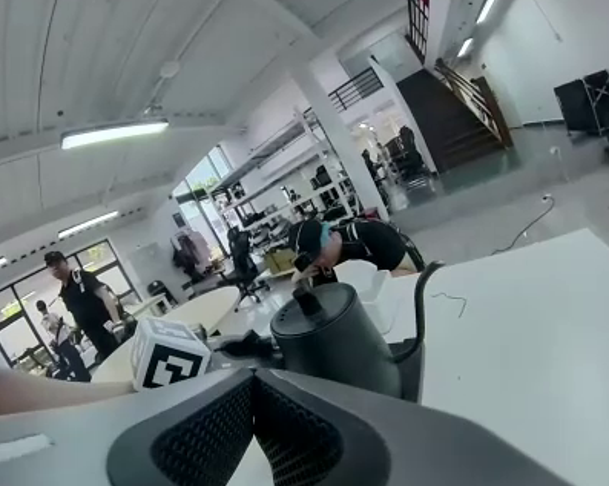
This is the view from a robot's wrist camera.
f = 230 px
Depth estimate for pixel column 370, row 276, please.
0.45 m.
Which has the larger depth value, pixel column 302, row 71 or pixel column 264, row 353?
That would be pixel column 302, row 71.
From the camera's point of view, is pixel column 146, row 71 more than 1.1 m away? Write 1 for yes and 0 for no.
1
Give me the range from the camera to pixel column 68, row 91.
Close to 1.11 m.
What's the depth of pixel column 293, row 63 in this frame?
2.63 m or so.
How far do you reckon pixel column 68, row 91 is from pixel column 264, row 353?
Close to 2.50 m.
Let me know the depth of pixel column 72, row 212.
Roughly 2.55 m.
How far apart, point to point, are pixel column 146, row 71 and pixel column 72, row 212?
Best guess: 2.67 m.
